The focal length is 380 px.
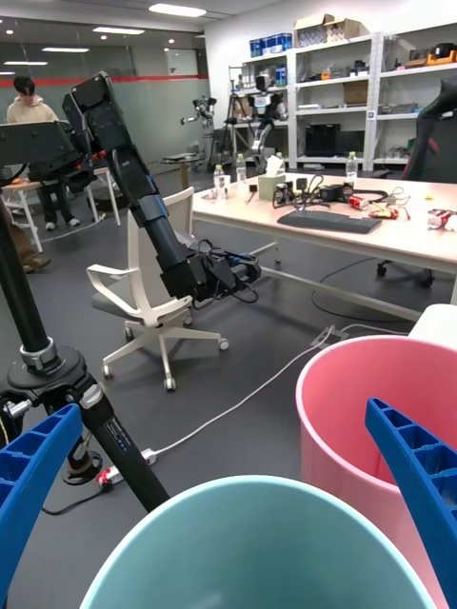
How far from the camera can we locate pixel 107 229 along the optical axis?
483.2 cm

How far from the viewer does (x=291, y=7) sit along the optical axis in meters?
6.09

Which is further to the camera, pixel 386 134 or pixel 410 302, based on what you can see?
pixel 386 134

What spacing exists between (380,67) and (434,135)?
3870mm

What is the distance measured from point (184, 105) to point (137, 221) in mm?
7765

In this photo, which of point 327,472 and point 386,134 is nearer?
point 327,472

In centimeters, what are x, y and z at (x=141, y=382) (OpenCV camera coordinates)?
(-45.6, 40.4, 200.5)

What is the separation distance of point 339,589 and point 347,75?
7.12 m

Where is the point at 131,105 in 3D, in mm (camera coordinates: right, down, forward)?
(-1686, -3597, 6621)

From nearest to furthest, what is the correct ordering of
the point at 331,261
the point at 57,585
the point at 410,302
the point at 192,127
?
the point at 57,585 → the point at 410,302 → the point at 331,261 → the point at 192,127

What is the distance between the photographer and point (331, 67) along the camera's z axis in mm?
6109

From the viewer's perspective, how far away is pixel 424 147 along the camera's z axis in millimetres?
2637

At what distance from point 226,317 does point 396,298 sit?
1.13m

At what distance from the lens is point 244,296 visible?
2770mm

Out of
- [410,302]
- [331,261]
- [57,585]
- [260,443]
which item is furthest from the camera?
[331,261]

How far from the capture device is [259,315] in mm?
2503

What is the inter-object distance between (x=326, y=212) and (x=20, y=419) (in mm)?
1563

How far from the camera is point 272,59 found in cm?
648.6

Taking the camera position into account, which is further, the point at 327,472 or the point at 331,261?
the point at 331,261

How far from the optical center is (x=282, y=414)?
1.67m

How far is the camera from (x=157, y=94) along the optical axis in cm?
684.6

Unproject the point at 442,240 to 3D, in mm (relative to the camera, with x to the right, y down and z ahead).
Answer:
(790, -244, 1360)

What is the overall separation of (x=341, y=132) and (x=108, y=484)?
260.64 inches
